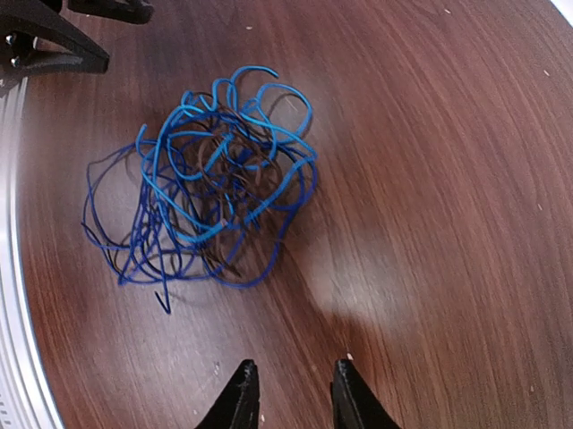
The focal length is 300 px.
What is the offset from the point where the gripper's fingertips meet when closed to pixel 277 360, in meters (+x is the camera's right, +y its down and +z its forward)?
(-0.010, 0.043, 0.093)

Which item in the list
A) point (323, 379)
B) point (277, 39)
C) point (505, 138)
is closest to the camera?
point (323, 379)

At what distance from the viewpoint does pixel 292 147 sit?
0.21 metres

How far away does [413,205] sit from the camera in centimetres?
19.9

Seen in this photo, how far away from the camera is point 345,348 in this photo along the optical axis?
0.18 meters

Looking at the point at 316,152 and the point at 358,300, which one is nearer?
the point at 358,300

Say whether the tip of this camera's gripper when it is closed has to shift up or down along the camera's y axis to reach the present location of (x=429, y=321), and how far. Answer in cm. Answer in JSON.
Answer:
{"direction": "down", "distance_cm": 1.9}

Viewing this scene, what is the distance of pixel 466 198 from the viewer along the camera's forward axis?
7.73 inches

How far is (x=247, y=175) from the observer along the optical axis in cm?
21.1

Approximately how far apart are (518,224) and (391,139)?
0.12 meters

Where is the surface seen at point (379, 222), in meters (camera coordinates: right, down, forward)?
(0.059, 0.006, 0.198)

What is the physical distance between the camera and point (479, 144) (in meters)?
0.20

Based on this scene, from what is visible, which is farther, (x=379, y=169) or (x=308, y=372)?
(x=379, y=169)

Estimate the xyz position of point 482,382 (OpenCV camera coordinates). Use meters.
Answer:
(0.140, 0.125, 0.168)

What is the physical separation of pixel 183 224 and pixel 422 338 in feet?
0.61

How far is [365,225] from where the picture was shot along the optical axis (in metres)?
0.20

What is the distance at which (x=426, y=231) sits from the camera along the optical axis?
194mm

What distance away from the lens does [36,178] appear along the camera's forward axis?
23.1cm

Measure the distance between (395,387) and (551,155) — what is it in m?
0.23

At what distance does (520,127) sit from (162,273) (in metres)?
0.31

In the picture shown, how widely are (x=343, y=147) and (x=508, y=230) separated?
14.2 centimetres

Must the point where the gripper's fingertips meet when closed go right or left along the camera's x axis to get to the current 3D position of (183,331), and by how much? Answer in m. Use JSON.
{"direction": "left", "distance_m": 0.077}

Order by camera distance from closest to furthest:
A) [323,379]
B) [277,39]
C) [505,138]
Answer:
[323,379], [505,138], [277,39]

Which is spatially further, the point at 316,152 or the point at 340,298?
the point at 316,152

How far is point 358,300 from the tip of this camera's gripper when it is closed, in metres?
0.11

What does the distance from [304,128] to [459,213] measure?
0.422ft

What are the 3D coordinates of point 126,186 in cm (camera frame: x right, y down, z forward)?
(-13.1, -2.1, 21.9)
